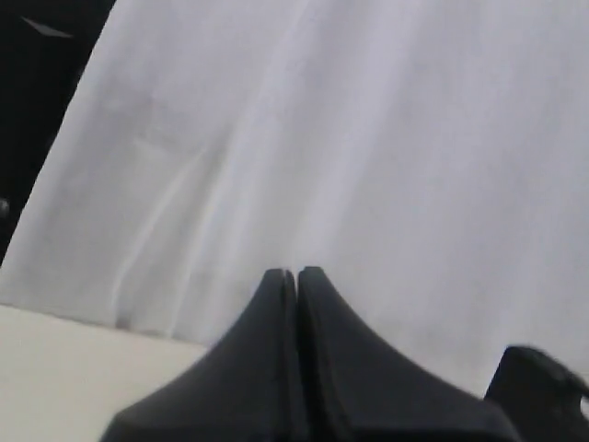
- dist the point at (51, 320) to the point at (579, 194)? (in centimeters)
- 81.7 cm
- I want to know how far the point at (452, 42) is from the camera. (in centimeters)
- 64.7 cm
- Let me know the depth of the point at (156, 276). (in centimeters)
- 64.7 cm
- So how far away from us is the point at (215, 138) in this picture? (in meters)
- 0.623 m
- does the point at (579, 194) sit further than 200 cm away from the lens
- no
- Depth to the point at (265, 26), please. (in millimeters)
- 601 mm
